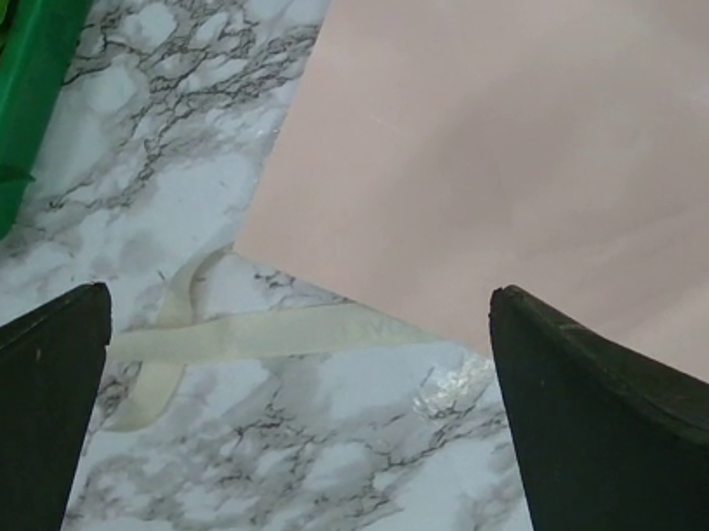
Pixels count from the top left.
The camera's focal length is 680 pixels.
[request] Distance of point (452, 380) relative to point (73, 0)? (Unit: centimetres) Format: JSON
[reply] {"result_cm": 27.6}
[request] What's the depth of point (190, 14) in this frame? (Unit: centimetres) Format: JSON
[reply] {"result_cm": 34.5}
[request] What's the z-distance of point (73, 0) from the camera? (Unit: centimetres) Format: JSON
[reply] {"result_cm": 32.9}
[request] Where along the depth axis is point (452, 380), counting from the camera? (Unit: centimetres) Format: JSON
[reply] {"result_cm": 36.4}
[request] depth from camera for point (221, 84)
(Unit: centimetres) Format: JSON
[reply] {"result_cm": 35.0}
